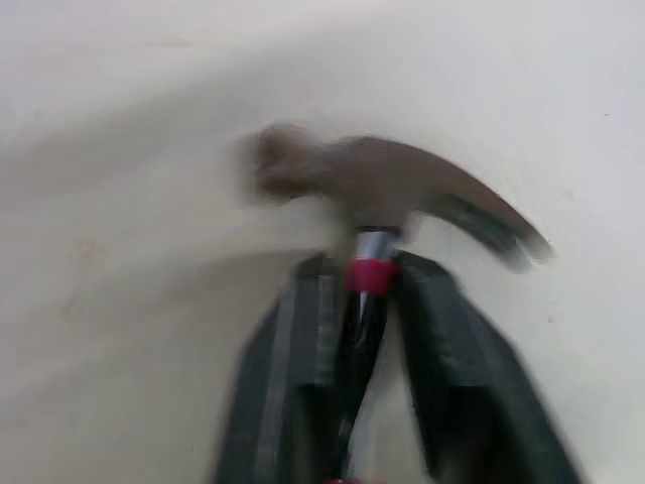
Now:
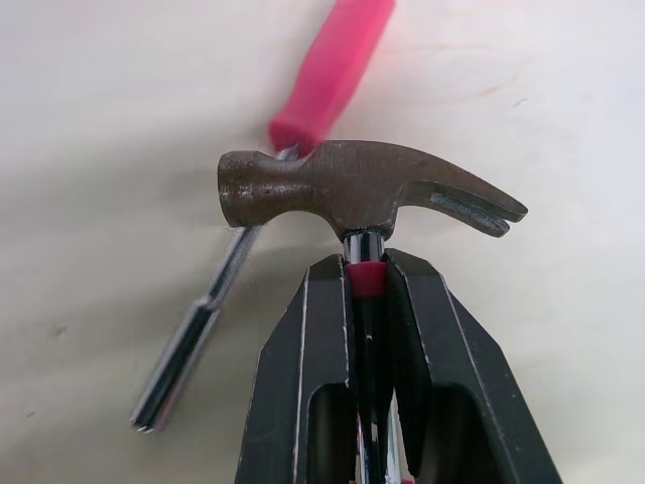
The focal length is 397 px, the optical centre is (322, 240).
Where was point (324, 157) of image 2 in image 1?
moved
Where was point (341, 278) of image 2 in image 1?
on the gripper
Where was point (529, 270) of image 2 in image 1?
out of view
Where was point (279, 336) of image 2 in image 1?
on the gripper
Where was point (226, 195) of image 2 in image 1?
moved
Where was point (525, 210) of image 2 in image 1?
moved
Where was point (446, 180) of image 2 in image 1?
moved
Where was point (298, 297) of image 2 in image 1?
on the gripper
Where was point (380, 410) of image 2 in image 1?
on the gripper
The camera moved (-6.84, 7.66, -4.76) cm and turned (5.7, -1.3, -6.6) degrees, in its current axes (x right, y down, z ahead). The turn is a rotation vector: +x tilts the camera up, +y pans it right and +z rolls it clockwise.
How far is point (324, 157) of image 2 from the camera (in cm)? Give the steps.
In image 1: it moved, so can't triangulate
Depth ≈ 9.9 cm
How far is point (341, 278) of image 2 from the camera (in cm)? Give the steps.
In image 1: it moves with the camera, so can't triangulate
Depth ≈ 8.3 cm
